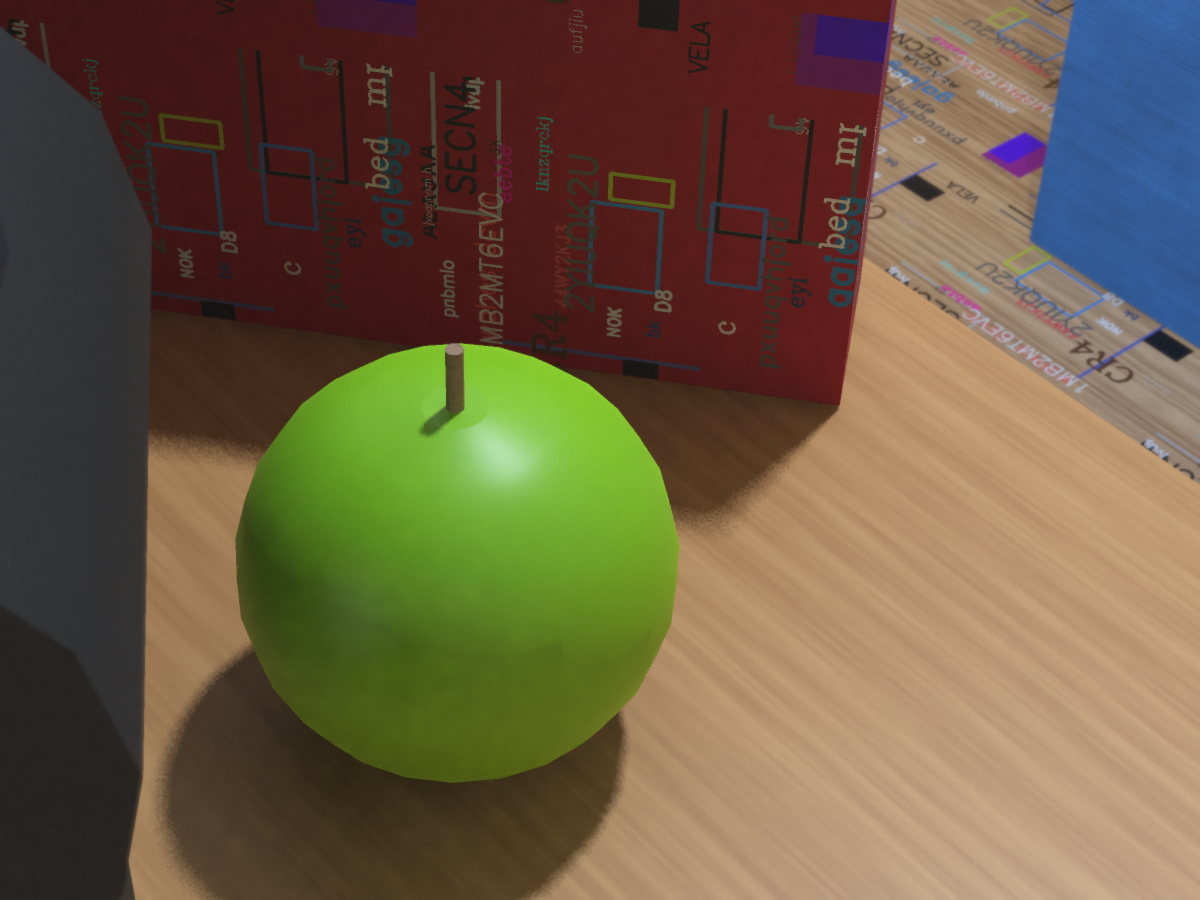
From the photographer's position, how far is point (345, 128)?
38.3 centimetres

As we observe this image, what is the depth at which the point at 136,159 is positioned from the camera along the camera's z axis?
1.297 ft

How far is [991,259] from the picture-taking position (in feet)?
6.476

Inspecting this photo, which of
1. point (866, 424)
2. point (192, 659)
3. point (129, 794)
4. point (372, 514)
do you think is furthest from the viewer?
point (866, 424)

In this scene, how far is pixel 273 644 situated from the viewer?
313mm

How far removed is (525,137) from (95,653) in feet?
0.787

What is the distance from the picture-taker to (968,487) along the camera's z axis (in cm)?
38.9

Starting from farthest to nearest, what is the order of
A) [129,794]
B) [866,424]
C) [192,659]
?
[866,424]
[192,659]
[129,794]

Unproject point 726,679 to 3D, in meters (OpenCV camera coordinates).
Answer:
(0.020, 0.035, 0.354)

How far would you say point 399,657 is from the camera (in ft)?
0.989

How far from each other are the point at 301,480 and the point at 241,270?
0.350 feet

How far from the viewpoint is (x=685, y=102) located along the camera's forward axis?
1.205ft

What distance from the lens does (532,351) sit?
0.407 m

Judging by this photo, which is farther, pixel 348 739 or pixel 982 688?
pixel 982 688

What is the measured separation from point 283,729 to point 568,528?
6.7 centimetres

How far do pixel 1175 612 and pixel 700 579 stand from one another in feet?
0.250

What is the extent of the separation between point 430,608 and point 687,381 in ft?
0.384

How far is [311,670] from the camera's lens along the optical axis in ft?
1.013

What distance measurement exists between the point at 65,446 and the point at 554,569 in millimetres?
152

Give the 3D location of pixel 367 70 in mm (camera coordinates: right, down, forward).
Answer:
(-38, -62, 374)

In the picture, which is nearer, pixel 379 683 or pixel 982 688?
pixel 379 683

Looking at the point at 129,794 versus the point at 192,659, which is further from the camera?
the point at 192,659

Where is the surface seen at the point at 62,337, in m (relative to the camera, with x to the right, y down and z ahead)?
(-0.038, -0.008, 0.163)
